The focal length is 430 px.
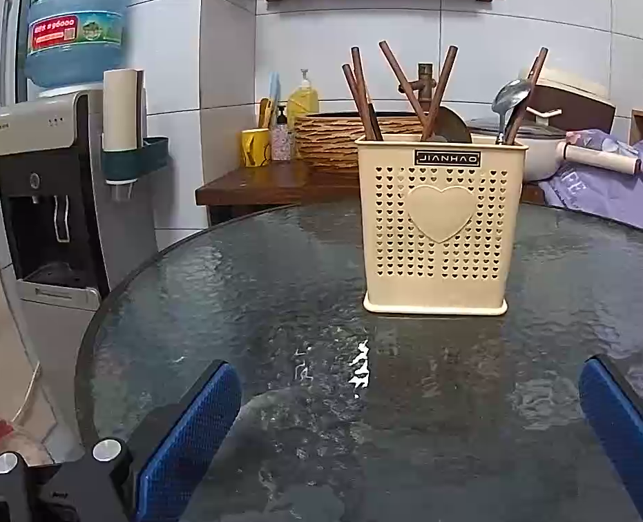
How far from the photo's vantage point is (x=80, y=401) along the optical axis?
279 mm

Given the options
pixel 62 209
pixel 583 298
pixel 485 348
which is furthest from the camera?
pixel 62 209

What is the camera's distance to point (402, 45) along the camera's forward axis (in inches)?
46.41

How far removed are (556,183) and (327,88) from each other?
76.5cm

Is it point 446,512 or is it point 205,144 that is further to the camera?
point 205,144

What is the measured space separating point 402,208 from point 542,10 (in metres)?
1.199

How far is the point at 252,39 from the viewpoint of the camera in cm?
121.4

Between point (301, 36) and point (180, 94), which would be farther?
point (301, 36)

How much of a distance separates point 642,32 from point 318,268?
4.661 ft

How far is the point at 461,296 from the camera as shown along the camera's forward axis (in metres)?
0.366

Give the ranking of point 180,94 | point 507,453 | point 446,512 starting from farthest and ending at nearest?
1. point 180,94
2. point 507,453
3. point 446,512

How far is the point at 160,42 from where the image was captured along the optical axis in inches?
35.64

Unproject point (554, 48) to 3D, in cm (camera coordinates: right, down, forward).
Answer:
(71.9, -68.9, 108.4)

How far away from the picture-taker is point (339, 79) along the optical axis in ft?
4.099

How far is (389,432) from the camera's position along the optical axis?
9.78 inches

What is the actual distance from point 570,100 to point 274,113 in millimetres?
868

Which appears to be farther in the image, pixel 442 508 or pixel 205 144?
pixel 205 144

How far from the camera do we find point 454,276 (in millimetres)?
363

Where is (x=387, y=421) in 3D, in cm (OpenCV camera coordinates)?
(3.9, 10.4, 25.8)

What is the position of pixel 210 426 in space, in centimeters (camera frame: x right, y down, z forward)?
(-3.0, 4.2, 10.2)

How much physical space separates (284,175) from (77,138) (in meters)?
0.522

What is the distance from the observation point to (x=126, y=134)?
31.00 inches

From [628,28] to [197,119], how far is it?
1393 millimetres
